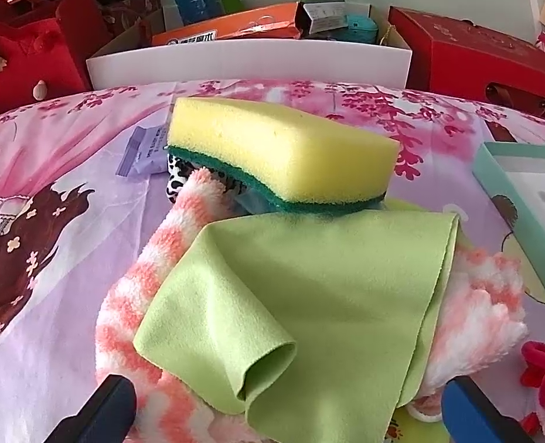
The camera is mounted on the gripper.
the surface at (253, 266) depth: 133 millimeters
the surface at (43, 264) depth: 201 millimeters
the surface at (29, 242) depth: 216 millimeters
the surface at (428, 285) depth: 113 millimeters
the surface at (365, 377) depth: 110 millimeters
